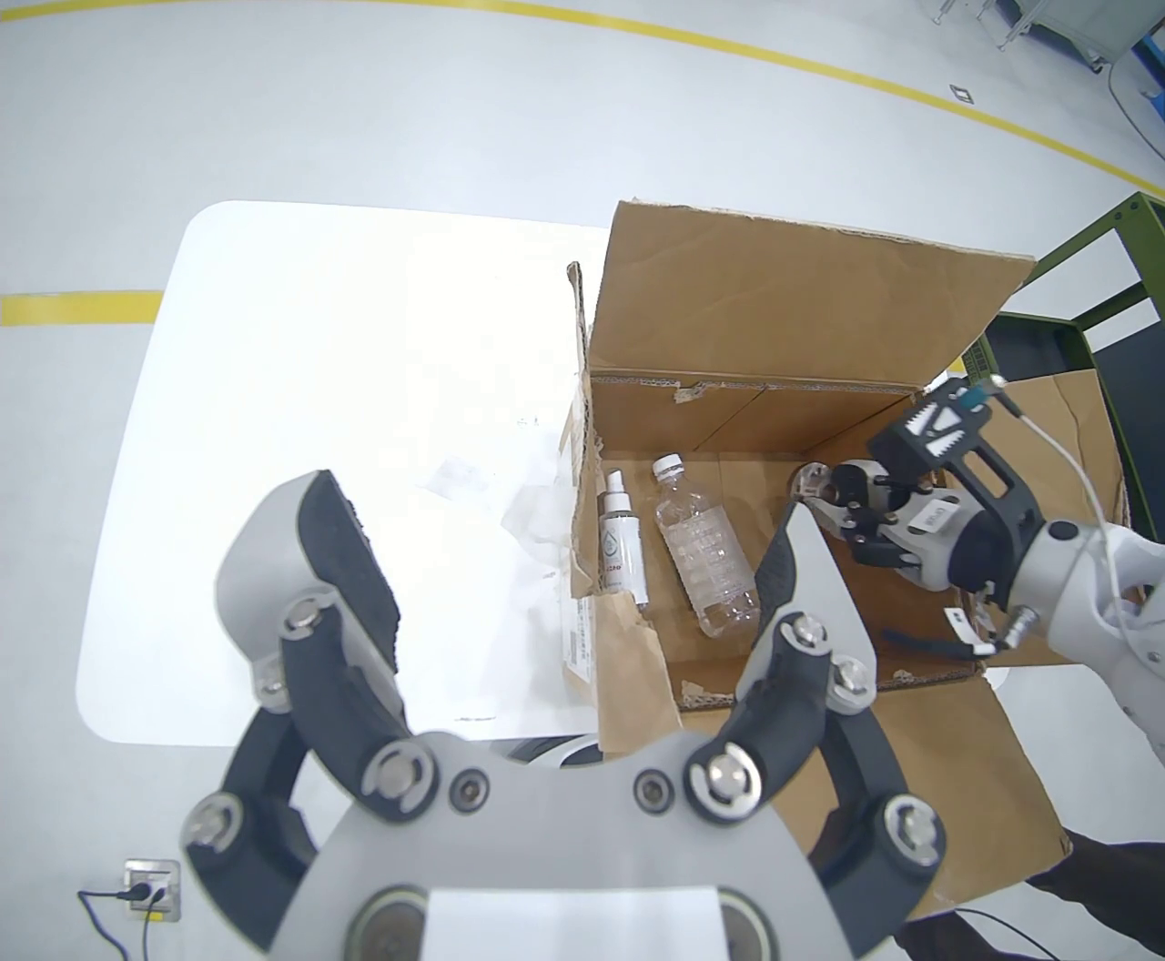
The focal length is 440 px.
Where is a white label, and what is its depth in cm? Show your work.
Location: (710, 559)
Edges: (693, 517), (726, 601)
Size in pixels = √((726 − 693)² + (601 − 517)²) = 90 px
Actual size ≈ 8.4 cm
Distance = focal length × actual size / size in pixels = 440 × 8.4 / 90 = 41.1 cm
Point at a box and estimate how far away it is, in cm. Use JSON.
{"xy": [754, 348], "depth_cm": 31.9}
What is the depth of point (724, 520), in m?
0.427
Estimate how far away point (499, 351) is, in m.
0.497
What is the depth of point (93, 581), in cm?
37.6
